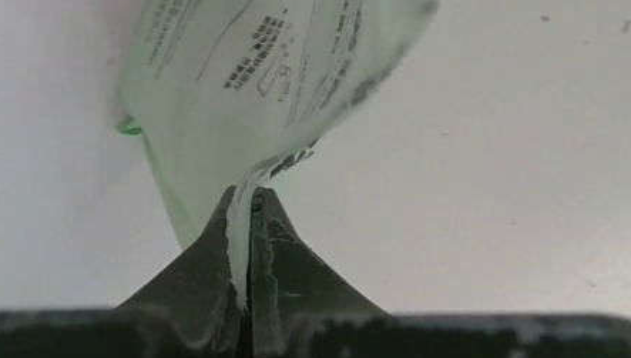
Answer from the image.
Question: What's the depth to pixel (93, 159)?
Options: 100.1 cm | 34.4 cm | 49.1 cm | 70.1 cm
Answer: 34.4 cm

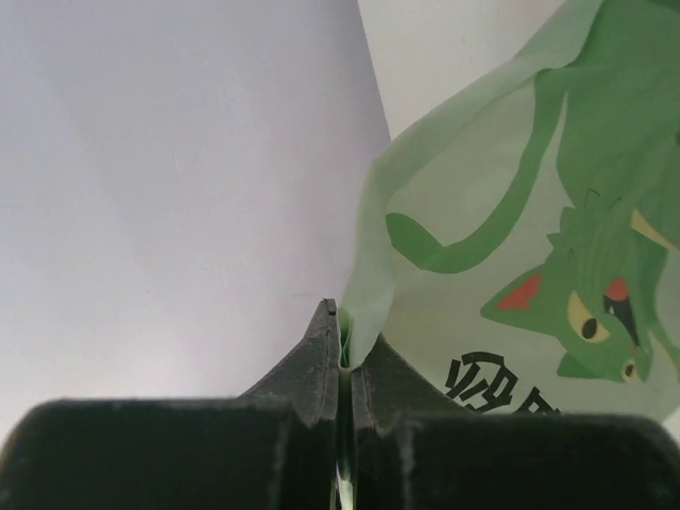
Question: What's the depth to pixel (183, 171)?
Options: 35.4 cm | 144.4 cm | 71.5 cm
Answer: 71.5 cm

